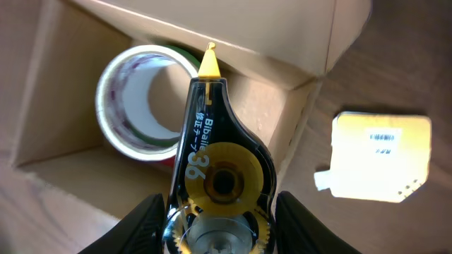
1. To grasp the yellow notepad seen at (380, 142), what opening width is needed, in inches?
Around 3.2 inches across.
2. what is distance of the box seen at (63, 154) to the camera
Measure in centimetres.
About 21.7 centimetres from the camera.
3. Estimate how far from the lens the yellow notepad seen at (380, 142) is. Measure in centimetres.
About 20.8 centimetres from the camera.
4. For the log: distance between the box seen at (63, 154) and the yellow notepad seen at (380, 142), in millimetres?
roughly 296 millimetres
